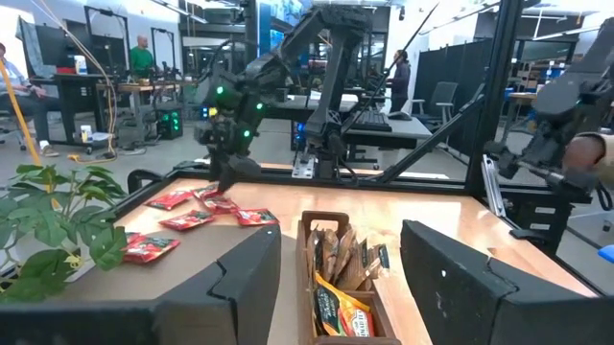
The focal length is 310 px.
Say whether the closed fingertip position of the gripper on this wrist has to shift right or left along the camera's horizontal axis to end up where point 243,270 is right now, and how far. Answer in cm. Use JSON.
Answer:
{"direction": "left", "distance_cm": 2.5}

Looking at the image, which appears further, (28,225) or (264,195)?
(264,195)

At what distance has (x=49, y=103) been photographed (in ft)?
11.748

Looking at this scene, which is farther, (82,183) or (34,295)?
(82,183)

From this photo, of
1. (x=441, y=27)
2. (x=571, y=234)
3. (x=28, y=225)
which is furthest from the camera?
(x=441, y=27)

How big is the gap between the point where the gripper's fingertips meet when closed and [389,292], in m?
0.327

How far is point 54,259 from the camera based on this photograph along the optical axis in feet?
1.053

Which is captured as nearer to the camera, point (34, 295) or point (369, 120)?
point (34, 295)

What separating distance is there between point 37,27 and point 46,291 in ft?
14.799

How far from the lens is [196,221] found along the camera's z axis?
536mm

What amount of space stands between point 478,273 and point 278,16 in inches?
53.59

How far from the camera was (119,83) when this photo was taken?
3.996 meters

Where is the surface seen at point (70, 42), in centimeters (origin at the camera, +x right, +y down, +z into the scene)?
(-282.6, -157.7, 363.5)

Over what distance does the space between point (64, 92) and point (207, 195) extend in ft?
13.578

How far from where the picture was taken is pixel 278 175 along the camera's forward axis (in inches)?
30.74

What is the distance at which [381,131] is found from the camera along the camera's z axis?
3.847ft

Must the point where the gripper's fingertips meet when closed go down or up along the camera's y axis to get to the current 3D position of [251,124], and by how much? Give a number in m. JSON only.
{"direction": "up", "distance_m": 0.118}

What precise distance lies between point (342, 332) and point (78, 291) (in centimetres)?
32.1

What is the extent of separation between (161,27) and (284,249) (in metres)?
4.905

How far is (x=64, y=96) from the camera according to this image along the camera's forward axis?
363.5 centimetres

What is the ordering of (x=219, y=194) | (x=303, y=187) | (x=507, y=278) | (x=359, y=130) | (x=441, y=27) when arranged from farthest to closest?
(x=441, y=27), (x=359, y=130), (x=303, y=187), (x=219, y=194), (x=507, y=278)

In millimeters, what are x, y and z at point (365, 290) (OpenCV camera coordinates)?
(58, 121, 327)

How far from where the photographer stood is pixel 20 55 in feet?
11.016

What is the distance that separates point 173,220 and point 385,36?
13.998ft

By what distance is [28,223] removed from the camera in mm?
299

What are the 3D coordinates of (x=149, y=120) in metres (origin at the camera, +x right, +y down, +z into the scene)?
(-2.241, -0.778, 4.319)

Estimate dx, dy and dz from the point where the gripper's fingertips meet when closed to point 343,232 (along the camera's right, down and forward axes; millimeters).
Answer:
(40, 63, 344)
